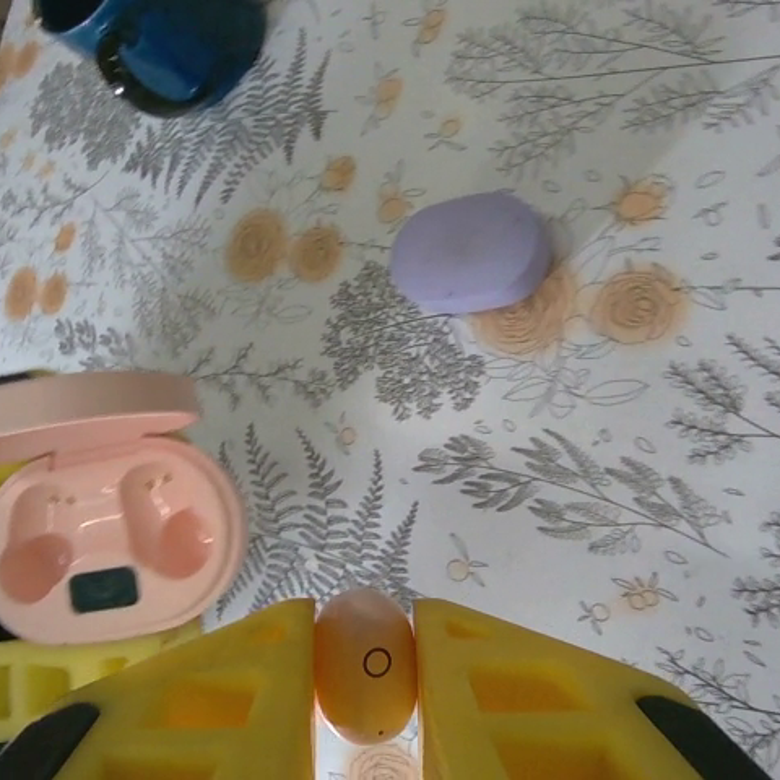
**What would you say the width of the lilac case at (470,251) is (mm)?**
43

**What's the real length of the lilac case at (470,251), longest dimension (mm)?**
61

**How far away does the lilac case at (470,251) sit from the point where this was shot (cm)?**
22.9

